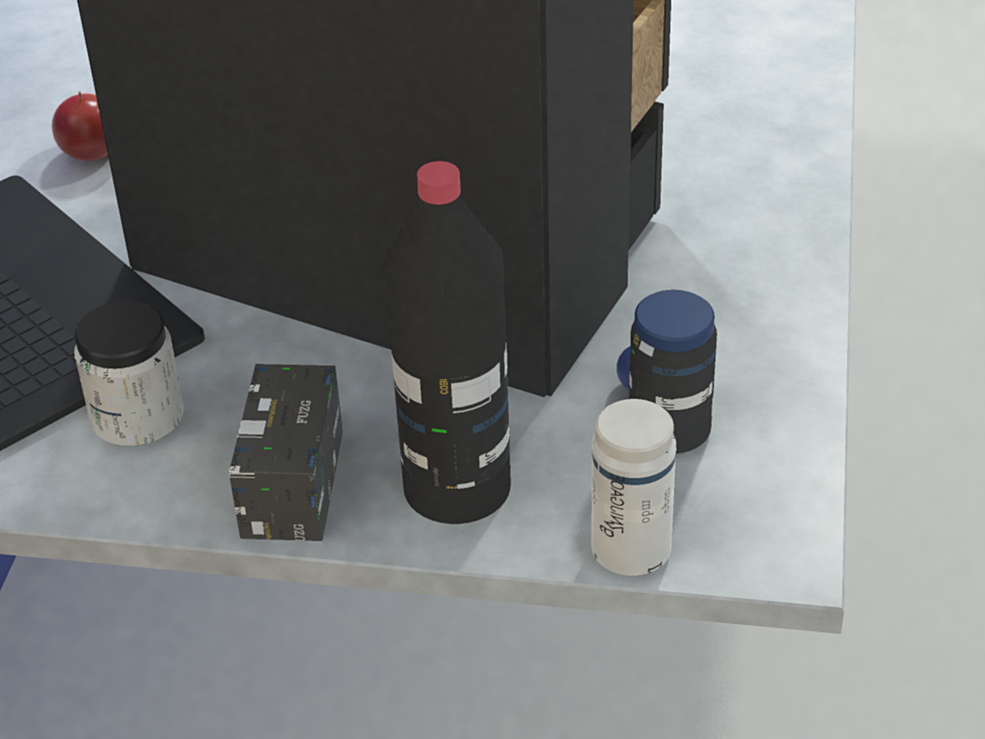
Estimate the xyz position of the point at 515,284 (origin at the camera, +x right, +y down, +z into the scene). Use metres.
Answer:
(0.019, -0.070, 1.558)

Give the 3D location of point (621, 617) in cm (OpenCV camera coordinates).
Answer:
(17.8, 34.1, 261.7)

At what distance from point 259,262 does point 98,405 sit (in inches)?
8.29

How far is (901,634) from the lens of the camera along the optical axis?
2579mm

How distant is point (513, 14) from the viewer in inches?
54.63

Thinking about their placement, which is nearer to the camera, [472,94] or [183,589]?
[472,94]

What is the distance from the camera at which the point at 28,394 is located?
1631 millimetres

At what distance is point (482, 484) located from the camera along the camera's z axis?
1495mm

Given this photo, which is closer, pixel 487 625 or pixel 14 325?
pixel 14 325

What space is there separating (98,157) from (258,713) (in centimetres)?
91.2

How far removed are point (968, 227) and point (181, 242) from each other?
1.887 meters

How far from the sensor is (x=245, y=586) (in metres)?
2.681

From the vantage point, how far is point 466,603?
8.677 ft

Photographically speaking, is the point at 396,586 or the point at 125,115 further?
the point at 125,115

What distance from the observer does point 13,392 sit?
5.356 feet

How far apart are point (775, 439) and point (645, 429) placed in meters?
0.223

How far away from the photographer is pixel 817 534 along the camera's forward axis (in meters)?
1.496

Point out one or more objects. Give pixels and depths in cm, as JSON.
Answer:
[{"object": "bottle", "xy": [449, 355], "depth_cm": 139.8}]
